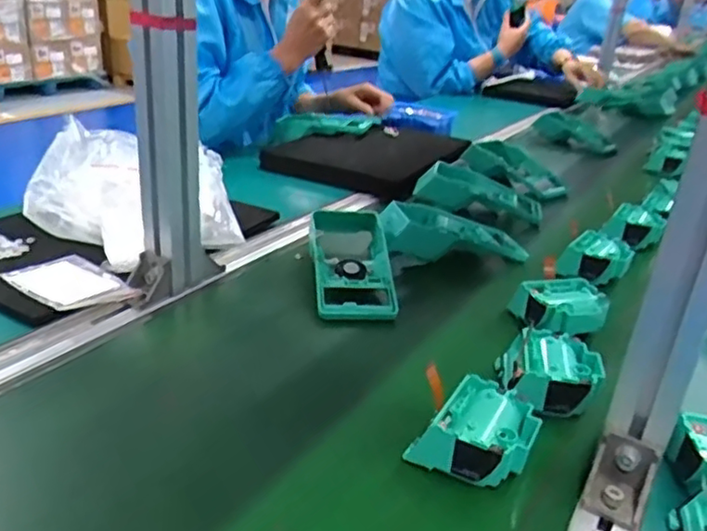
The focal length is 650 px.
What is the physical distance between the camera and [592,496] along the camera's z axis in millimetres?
425

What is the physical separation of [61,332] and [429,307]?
40.8cm

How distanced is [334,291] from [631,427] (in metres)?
0.321

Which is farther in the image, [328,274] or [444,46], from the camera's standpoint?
[444,46]

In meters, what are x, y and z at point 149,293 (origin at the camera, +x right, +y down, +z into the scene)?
(-0.198, 0.028, 0.628)

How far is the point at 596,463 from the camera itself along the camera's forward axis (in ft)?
1.435

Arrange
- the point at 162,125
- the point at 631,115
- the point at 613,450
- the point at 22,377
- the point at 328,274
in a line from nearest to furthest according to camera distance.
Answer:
the point at 613,450 → the point at 22,377 → the point at 162,125 → the point at 328,274 → the point at 631,115

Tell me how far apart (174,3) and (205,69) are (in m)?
0.580

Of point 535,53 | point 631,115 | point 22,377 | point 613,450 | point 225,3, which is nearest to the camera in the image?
point 613,450

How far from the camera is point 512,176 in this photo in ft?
3.658

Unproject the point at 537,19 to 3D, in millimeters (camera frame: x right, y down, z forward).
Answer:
(647, -862, 2268)

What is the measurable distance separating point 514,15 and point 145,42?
193.9 centimetres

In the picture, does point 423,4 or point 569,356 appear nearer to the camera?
point 569,356

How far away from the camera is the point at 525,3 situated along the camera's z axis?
218.5 centimetres

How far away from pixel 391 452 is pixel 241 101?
2.556ft

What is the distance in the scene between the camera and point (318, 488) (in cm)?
43.9

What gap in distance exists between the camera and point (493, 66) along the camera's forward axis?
2128 millimetres

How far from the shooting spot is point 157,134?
590mm

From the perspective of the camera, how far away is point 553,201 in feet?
3.801

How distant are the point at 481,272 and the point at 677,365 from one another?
389 mm

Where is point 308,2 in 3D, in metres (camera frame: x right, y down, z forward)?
(-0.075, -0.441, 1.081)

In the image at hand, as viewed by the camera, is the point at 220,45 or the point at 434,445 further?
the point at 220,45

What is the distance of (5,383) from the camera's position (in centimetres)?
49.7
